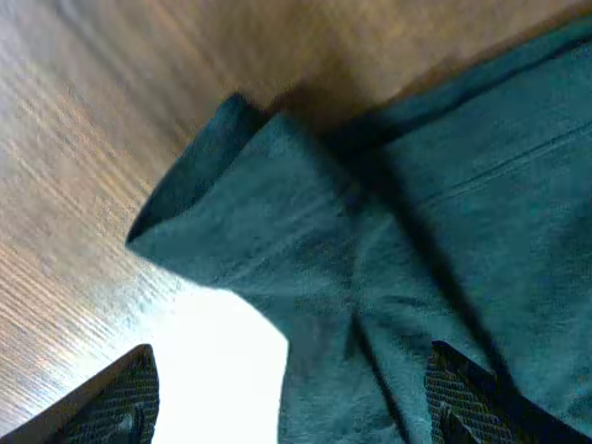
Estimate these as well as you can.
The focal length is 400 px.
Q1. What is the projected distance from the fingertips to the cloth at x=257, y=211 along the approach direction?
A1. 0.022 metres

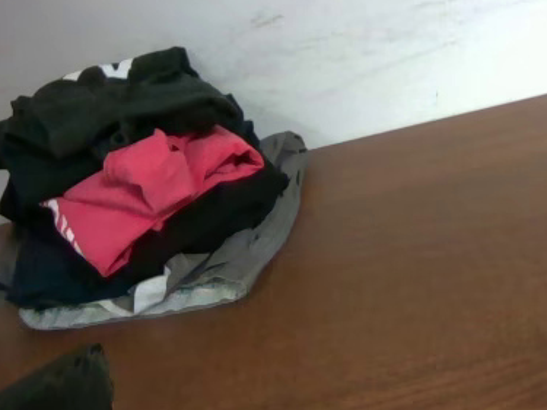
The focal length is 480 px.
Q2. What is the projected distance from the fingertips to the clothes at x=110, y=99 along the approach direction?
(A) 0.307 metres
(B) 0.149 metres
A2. (A) 0.307 metres

